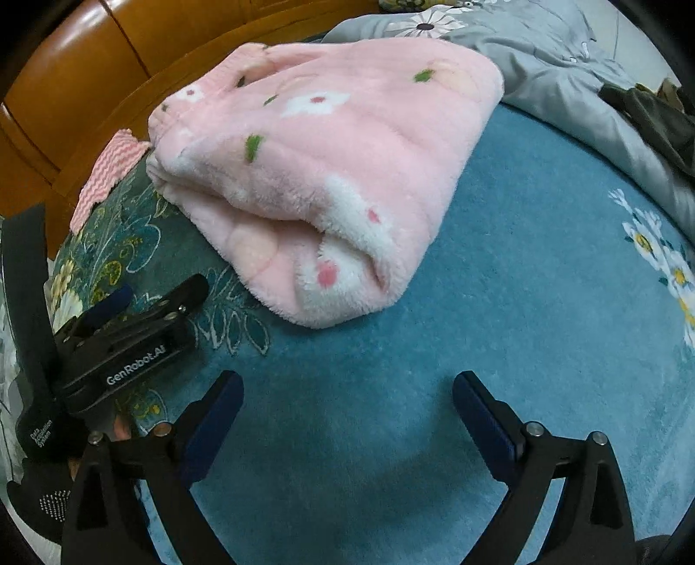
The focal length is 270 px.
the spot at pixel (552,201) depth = 150 mm.
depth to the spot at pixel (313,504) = 109 mm.
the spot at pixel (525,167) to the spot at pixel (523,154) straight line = 21 mm.
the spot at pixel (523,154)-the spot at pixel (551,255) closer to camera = The spot at pixel (551,255).
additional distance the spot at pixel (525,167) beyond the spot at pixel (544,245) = 26 mm.
